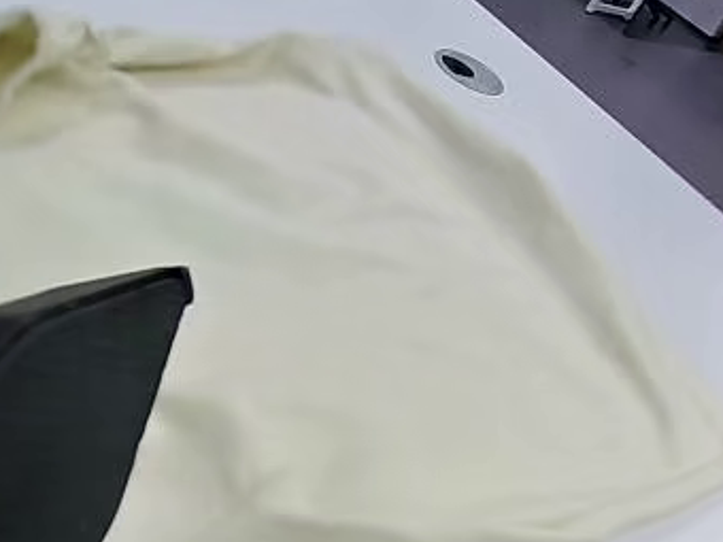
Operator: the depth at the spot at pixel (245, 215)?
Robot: 26.9 cm or so.
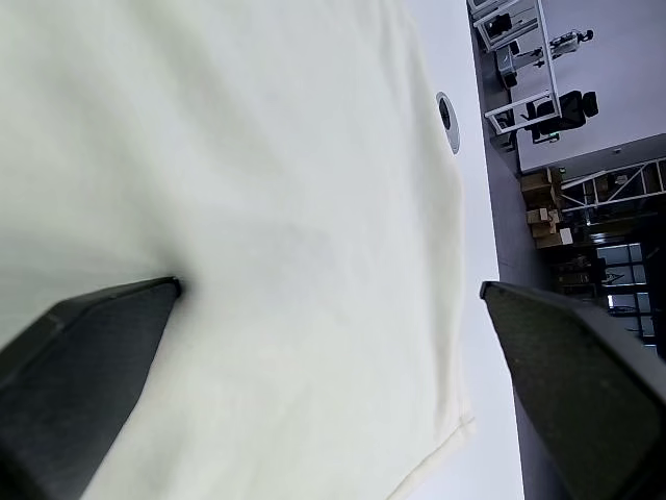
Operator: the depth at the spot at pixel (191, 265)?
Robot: 9.3 cm or so.
